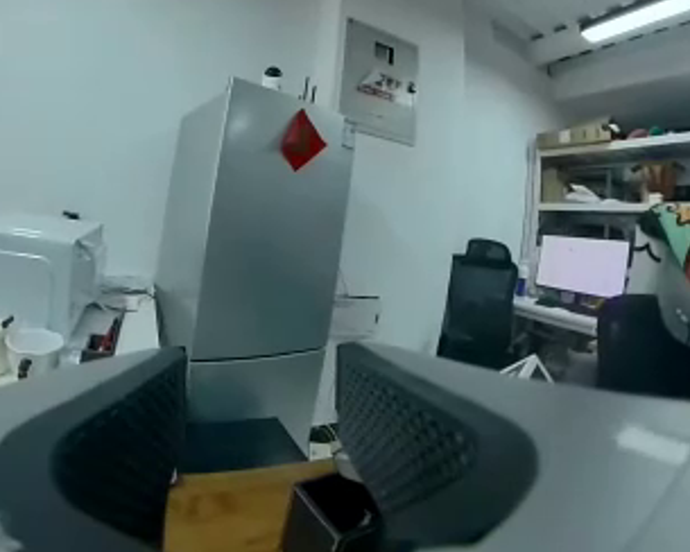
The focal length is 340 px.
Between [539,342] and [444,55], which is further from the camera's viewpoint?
[539,342]

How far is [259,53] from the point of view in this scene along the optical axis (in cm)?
132.9

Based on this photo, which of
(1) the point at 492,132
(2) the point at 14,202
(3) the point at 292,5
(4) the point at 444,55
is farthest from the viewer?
(1) the point at 492,132

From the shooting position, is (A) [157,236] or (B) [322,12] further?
(B) [322,12]

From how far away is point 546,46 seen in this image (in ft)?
7.742

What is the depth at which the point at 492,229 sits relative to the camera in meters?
2.424

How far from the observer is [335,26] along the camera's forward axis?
52.09 inches

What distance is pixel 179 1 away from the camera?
107.0cm

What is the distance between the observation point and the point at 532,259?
2568mm

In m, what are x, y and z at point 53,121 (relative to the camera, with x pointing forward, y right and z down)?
(0.940, -1.163, -0.565)

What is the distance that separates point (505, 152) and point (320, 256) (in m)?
1.982

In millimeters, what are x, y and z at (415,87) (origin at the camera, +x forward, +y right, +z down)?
(1604, 405, -939)

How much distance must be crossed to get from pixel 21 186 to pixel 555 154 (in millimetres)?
3249

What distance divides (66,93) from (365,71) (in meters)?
1.371

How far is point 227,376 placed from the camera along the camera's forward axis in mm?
1003

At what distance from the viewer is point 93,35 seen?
919mm

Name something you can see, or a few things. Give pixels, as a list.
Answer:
- holder [331, 535]

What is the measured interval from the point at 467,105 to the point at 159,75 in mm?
1933
